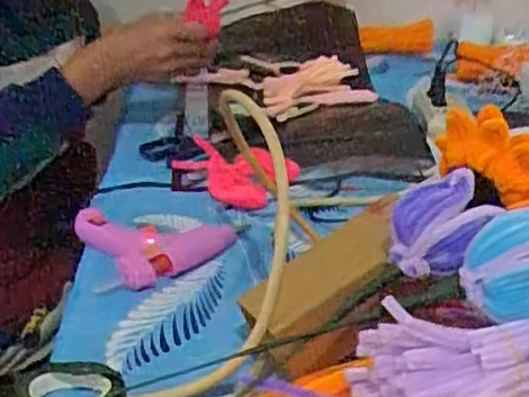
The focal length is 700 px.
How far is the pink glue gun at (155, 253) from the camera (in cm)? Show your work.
Endpoints: (73, 223), (233, 243)
Actual span ≈ 13.9 cm
Span in the image = √((233 - 73)² + (243 - 223)²) = 161 px
Depth = focal length × actual span / span in the image = 700 × 13.9 / 161 = 60.4 cm
